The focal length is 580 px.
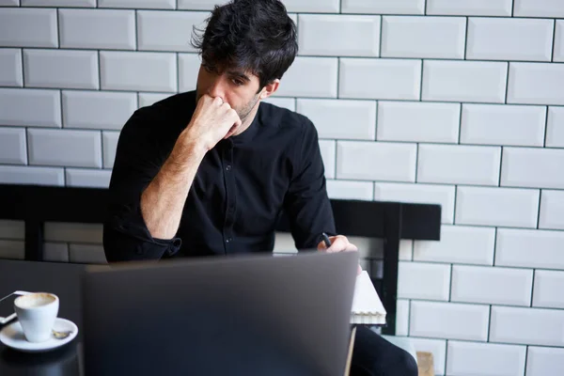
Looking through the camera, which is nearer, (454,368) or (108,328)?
(108,328)

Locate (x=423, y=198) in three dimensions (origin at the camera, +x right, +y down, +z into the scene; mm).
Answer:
(446, 34, 1844)

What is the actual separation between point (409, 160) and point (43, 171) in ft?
3.99

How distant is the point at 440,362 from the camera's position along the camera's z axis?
195 centimetres

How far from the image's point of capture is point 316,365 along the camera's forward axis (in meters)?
0.69

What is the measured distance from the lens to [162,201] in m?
1.33

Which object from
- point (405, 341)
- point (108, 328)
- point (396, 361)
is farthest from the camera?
point (405, 341)

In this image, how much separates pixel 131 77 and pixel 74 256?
658 millimetres

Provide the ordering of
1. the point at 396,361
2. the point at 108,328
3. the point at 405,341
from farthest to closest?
the point at 405,341
the point at 396,361
the point at 108,328

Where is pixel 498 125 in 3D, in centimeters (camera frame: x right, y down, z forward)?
(66, -19, 179)

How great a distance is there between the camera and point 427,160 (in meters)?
1.82

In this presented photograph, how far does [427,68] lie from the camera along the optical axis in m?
1.77

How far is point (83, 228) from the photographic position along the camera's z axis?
2020 mm

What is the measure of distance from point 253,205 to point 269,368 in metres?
0.98

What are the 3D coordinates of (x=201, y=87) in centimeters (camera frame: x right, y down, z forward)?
(-20, -25, 146)

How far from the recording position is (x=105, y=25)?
1868 mm

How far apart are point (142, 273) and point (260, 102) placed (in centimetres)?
119

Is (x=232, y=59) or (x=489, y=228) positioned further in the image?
(x=489, y=228)

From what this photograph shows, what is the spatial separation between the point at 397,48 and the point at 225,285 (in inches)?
52.5

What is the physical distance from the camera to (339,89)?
1817 millimetres

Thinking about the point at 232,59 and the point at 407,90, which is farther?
the point at 407,90

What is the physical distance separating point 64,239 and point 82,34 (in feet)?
2.30

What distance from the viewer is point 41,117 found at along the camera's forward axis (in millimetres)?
1958
